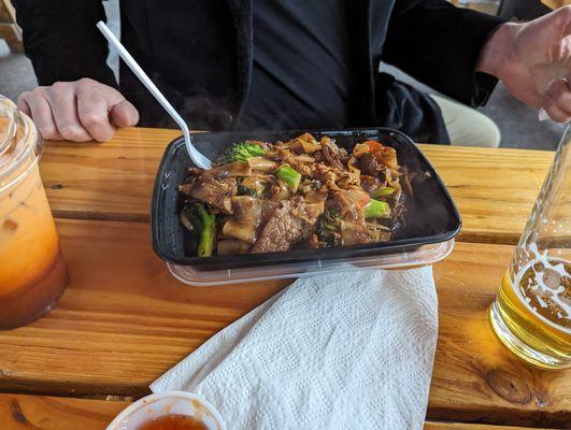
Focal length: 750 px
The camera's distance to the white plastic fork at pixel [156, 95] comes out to 22 in.
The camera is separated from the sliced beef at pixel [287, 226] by 21 in.
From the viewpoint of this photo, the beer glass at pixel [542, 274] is 18 in away.
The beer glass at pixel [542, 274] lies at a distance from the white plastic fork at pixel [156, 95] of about 12 in.
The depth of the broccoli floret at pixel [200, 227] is 21 in.
